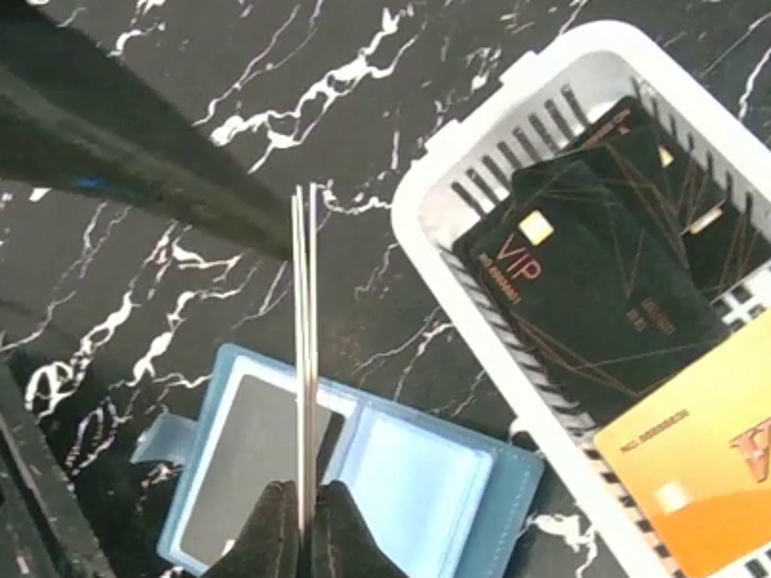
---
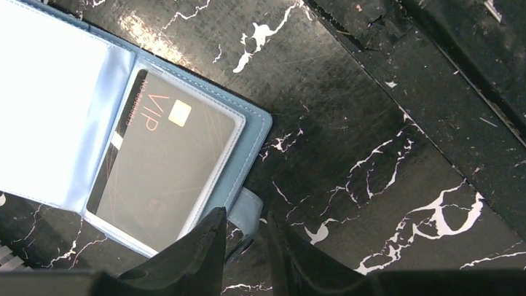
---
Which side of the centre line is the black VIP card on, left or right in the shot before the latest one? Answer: right
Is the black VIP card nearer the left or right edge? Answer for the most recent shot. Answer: left
